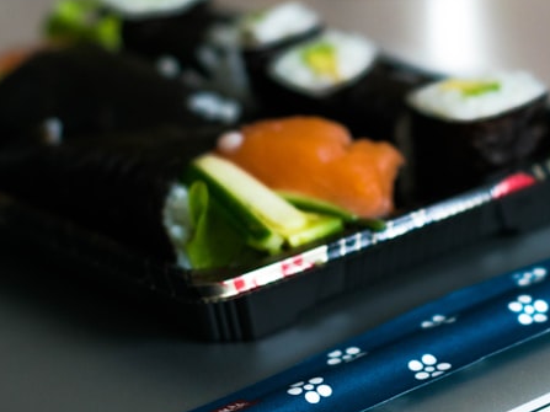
<question>Distance of the blue chopstick from the lens?</question>
<answer>Around 57.9 cm.</answer>
<question>Distance of the orange fish slice at (316, 161) from the lens?</question>
<answer>Around 62.3 cm.</answer>
<question>Distance of the white rice at (476, 96) from the lens?</question>
<answer>Around 64.1 cm.</answer>
<question>Distance of the nori seaweed wrap at (86, 101) from the lens?</question>
<answer>Around 69.1 cm.</answer>
<question>Distance of the green vegetable garnish at (246, 215) from the lens?</question>
<answer>Around 60.4 cm.</answer>
<question>Distance of point (92, 218) from the lens?</question>
<answer>Around 64.3 cm.</answer>
